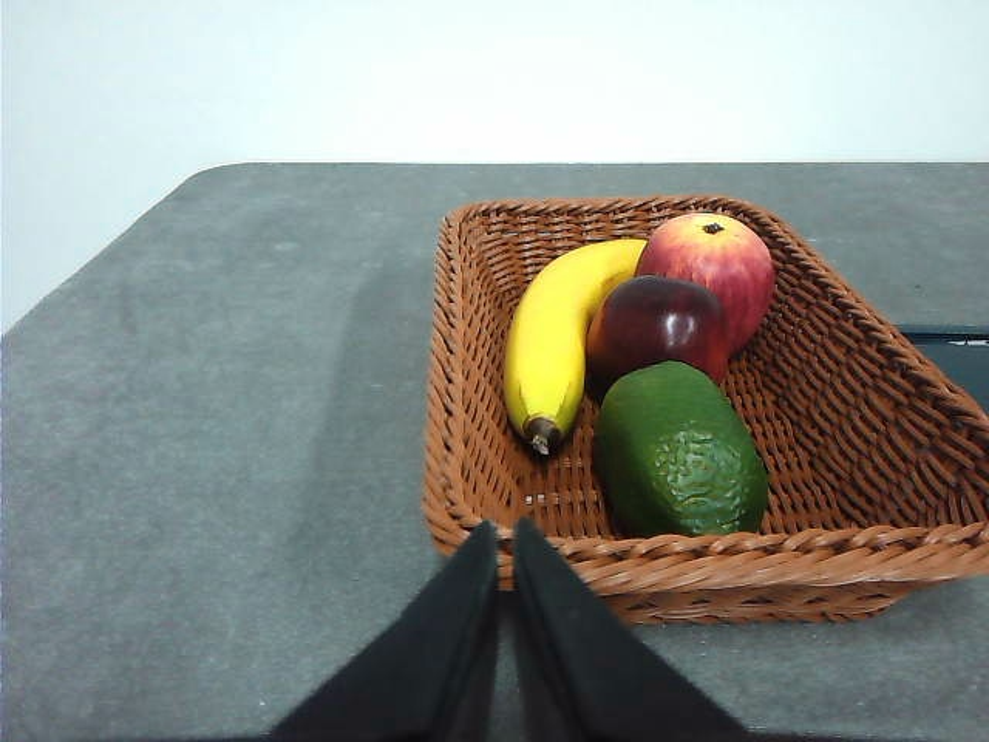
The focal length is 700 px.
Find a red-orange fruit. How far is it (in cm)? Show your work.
Position in the image: (711, 263)
Opposite edges: (668, 220), (759, 323)
Size in pixels = sqrt((759 - 668)**2 + (323 - 220)**2) = 137 px
Actual size ~ 6.9 cm
Distance from the camera = focal length * actual size / size in pixels = 700 * 6.9 / 137 = 35.3 cm
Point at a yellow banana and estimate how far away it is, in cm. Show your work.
Position in the image: (555, 331)
Opposite edges: (514, 315), (584, 344)
Size in pixels = sqrt((584 - 514)**2 + (344 - 315)**2) = 76 px
Actual size ~ 3.8 cm
Distance from the camera = focal length * actual size / size in pixels = 700 * 3.8 / 76 = 35.0 cm
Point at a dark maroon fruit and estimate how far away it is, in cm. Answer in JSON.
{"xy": [657, 323], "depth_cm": 30.1}
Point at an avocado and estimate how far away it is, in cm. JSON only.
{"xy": [680, 452], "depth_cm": 23.6}
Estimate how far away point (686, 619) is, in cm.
24.3
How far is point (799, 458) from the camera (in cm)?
30.6
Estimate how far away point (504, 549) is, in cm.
17.0
